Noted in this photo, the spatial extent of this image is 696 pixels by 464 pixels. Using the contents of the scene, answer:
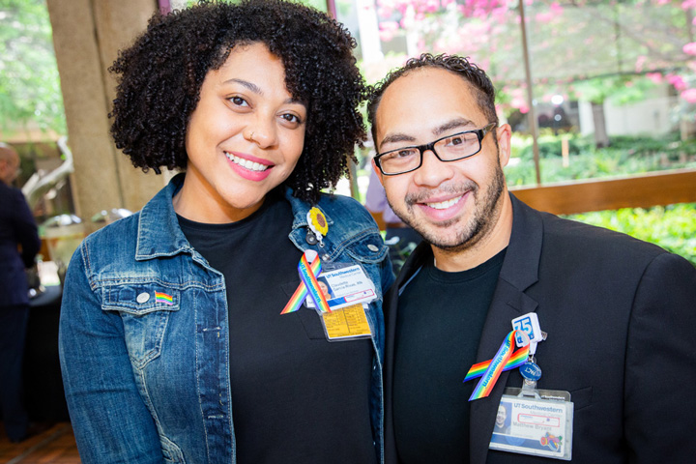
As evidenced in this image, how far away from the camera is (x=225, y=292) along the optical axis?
1.46m

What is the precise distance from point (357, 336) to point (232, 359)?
1.18 feet

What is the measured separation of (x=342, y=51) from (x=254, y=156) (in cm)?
59

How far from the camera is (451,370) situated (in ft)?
4.63

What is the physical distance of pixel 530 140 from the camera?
18.1 feet

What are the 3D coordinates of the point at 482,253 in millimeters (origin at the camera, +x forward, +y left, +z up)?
(1490, -390, -63)

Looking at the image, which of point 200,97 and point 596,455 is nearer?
point 596,455

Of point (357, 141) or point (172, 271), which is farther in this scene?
point (357, 141)

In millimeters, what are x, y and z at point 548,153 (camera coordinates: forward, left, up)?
(5516, -2150, 844)

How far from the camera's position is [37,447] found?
394cm

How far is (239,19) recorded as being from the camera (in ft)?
5.12

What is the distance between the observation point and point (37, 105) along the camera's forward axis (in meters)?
5.88

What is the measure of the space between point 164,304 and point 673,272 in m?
1.26

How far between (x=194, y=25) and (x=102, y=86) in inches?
117

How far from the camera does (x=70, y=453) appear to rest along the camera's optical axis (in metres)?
3.78

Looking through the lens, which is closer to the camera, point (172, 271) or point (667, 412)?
point (667, 412)

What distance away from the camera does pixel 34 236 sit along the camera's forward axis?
162 inches

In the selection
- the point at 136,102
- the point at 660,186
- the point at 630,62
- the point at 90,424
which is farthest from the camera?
the point at 630,62

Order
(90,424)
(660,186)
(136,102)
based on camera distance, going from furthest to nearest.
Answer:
(660,186), (136,102), (90,424)

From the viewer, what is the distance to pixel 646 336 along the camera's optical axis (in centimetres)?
111

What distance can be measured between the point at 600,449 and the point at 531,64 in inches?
199

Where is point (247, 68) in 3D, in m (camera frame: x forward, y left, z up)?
(1.48, 0.29, 0.47)

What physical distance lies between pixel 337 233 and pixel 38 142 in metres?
5.59
